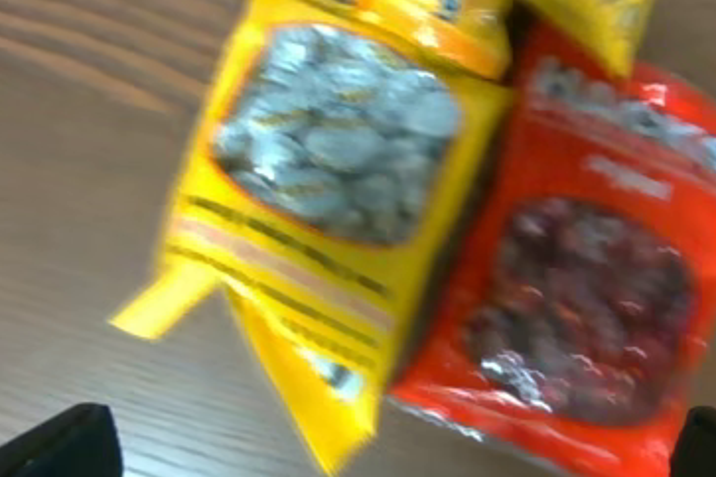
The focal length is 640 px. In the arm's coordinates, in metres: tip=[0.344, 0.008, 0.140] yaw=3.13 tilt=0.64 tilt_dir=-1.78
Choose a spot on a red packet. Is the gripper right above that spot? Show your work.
Red packet: pixel (590, 282)
Spot straight below the gripper: (335, 376)
Offset right in the image ≈ 0.092 m
Offset up in the image ≈ 0.033 m
Image right, in the arm's axes = (cos(yaw), sin(yaw)) = (cos(3.13), sin(3.13)) = (-1.000, 0.012)
Image up, in the arm's axes = (-sin(yaw), cos(yaw)) = (-0.012, -1.000)
Move = offset right × image right + offset up × image up = 0.092 × (-1.000, 0.012) + 0.033 × (-0.012, -1.000) = (-0.092, -0.032) m
New position = tip + move = (0.344, 0.008) + (-0.092, -0.032) = (0.252, -0.024) m
Length of the move = √((-0.092)² + (-0.032)²) = 0.097 m
Lined up (within 0.02 m)? 0.097 ≥ 0.02, so no
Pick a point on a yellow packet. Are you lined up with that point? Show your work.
Yellow packet: pixel (344, 131)
Spot straight below the gripper: (335, 376)
Offset right in the image ≈ 0.002 m
Offset up in the image ≈ 0.084 m
Image right, in the arm's axes = (cos(yaw), sin(yaw)) = (cos(3.13), sin(3.13)) = (-1.000, 0.012)
Image up, in the arm's axes = (-sin(yaw), cos(yaw)) = (-0.012, -1.000)
Move = offset right × image right + offset up × image up = 0.002 × (-1.000, 0.012) + 0.084 × (-0.012, -1.000) = (-0.003, -0.084) m
New position = tip + move = (0.344, 0.008) + (-0.003, -0.084) = (0.341, -0.076) m
Length of the move = √((-0.003)² + (-0.084)²) = 0.084 m
Lined up (within 0.02 m)? 0.084 ≥ 0.02, so no
